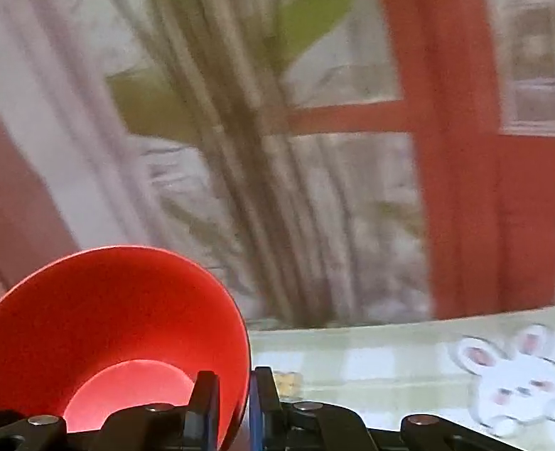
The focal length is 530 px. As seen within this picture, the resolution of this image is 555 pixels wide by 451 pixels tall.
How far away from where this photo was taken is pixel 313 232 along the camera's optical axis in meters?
0.402

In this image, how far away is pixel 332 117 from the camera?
341 mm

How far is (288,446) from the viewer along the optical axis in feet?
0.295

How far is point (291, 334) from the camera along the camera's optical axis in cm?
41.3

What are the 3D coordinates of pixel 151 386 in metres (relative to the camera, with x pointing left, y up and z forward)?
(0.047, -0.061, 0.191)

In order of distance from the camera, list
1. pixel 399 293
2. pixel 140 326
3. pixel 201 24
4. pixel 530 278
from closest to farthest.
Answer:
pixel 140 326
pixel 201 24
pixel 530 278
pixel 399 293

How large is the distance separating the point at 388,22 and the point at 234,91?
0.108 m

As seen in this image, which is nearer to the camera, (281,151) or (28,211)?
(281,151)

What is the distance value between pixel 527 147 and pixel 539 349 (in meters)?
0.136

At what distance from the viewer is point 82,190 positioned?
0.407 m

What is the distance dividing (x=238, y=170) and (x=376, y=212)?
102 mm

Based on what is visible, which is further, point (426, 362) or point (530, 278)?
point (530, 278)

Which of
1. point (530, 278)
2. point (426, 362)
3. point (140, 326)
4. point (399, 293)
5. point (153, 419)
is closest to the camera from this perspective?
point (153, 419)

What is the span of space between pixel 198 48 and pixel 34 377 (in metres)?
0.224

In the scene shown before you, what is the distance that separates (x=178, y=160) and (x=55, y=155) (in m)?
0.100

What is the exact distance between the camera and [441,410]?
30.9cm

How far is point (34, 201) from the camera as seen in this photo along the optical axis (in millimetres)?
418

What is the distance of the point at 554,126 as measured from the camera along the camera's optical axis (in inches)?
12.21

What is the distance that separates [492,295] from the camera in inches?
15.49

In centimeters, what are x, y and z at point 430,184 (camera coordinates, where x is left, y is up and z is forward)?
(-10.5, 2.9, 35.3)

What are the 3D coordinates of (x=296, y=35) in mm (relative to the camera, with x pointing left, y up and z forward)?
(-13, 116, 310)

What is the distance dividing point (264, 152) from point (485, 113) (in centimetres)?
15.1

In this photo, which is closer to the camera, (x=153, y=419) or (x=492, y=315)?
(x=153, y=419)
